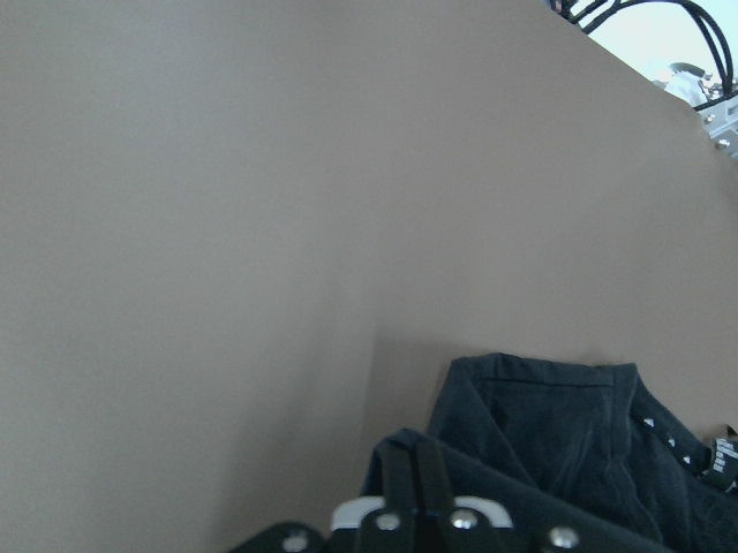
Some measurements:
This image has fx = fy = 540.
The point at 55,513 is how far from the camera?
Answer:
0.198 m
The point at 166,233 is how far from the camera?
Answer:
0.259 m
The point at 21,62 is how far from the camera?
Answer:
0.255 m
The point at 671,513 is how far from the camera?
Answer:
0.343 m
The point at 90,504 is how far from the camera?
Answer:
0.204 m
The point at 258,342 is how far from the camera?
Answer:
0.261 m
